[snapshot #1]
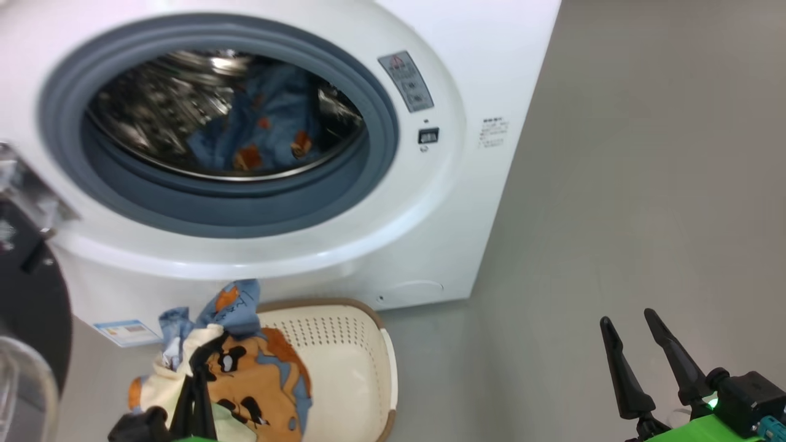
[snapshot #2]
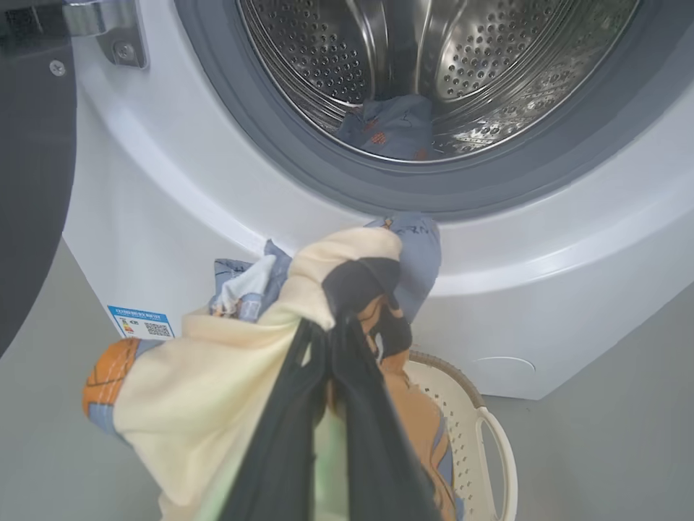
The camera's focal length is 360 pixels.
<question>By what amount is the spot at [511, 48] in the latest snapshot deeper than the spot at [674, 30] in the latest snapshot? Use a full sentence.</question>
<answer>Along the viewing axis, the spot at [511, 48] in the latest snapshot lies beyond the spot at [674, 30] in the latest snapshot by 31.4 cm.</answer>
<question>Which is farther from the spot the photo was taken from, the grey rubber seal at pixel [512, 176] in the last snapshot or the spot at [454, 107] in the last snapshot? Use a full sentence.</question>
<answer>Comparing the spot at [454, 107] in the last snapshot and the grey rubber seal at pixel [512, 176] in the last snapshot, the more distant object is the spot at [454, 107] in the last snapshot.</answer>
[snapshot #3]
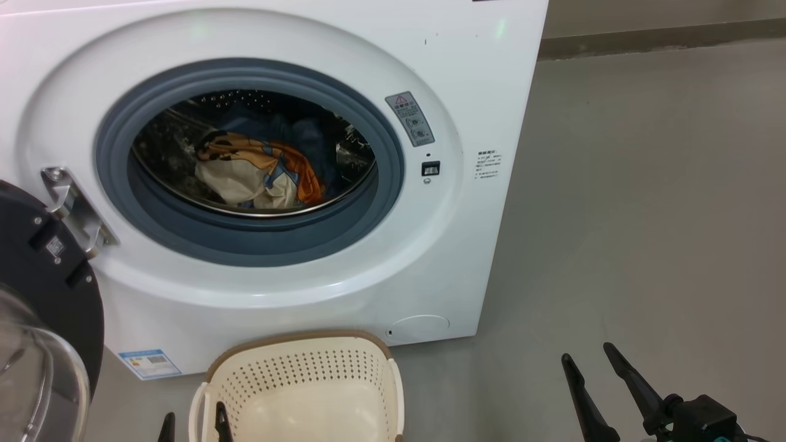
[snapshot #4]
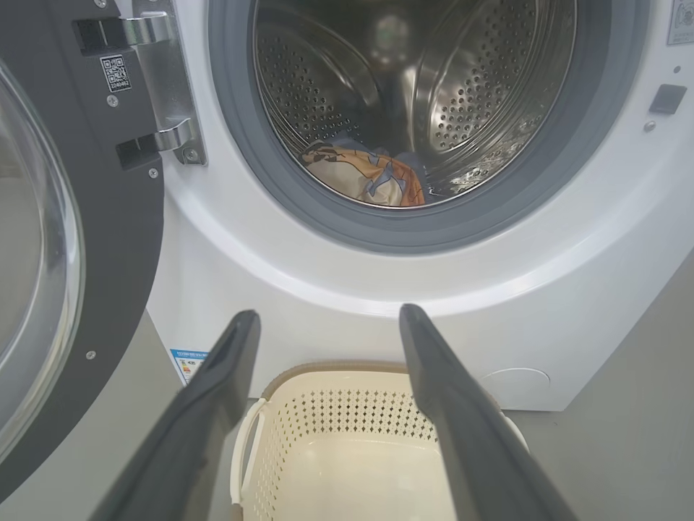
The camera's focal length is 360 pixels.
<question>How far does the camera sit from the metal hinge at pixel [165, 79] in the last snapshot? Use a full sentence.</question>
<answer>The metal hinge at pixel [165, 79] in the last snapshot sits 26.1 cm from the camera.</answer>
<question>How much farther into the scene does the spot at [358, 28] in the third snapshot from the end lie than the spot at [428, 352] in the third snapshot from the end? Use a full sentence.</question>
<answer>Subtracting the depth of the spot at [428, 352] in the third snapshot from the end from that of the spot at [358, 28] in the third snapshot from the end gives 7.9 cm.</answer>
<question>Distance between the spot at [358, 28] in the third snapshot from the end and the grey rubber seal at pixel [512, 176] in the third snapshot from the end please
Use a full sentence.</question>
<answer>From the spot at [358, 28] in the third snapshot from the end to the grey rubber seal at pixel [512, 176] in the third snapshot from the end it is 36.9 cm.</answer>
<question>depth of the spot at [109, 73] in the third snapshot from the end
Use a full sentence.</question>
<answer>The depth at the spot at [109, 73] in the third snapshot from the end is 21.4 cm.</answer>
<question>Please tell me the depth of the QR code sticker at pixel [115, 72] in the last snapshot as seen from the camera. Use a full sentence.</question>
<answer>The QR code sticker at pixel [115, 72] in the last snapshot appears at a camera distance of 21.1 cm.</answer>
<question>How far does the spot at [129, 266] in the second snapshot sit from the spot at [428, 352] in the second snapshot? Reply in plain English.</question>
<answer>Straight-line distance, the spot at [428, 352] in the second snapshot to the spot at [129, 266] in the second snapshot: 33.3 cm.</answer>
